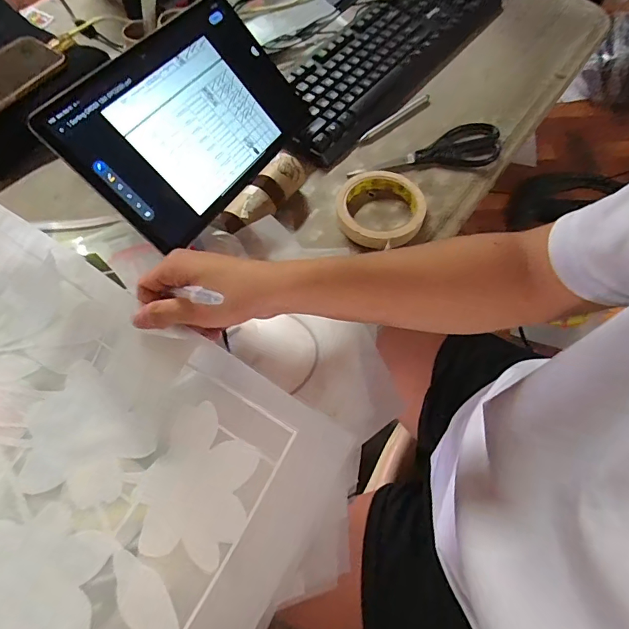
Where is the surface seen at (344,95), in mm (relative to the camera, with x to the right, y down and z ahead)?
(39, -287, 542)

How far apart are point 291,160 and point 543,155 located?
1517 millimetres

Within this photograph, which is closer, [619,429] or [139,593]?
[619,429]

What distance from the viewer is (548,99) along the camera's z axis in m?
0.598

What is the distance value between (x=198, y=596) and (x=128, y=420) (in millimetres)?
140

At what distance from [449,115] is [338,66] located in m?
0.165

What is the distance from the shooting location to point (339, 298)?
1.139 feet

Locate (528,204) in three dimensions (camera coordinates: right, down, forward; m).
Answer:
(0.704, -0.366, 1.401)

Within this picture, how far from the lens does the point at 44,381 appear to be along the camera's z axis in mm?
377

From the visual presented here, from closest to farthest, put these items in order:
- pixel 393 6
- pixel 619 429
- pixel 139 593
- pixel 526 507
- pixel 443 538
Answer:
1. pixel 619 429
2. pixel 139 593
3. pixel 526 507
4. pixel 443 538
5. pixel 393 6

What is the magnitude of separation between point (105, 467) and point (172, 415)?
67 mm

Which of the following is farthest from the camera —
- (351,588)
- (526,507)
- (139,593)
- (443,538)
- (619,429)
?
(351,588)

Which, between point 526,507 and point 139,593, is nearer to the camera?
point 139,593

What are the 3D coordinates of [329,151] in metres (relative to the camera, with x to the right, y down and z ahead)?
(0.019, -0.199, 0.510)

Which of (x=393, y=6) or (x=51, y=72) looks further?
(x=393, y=6)

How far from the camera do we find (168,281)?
0.338 metres

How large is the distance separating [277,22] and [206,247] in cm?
42.3

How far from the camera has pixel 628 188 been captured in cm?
28.7

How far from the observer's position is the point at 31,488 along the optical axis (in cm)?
34.5

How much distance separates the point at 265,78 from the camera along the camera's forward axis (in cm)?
48.4

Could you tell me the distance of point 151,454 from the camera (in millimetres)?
352

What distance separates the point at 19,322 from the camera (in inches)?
15.53
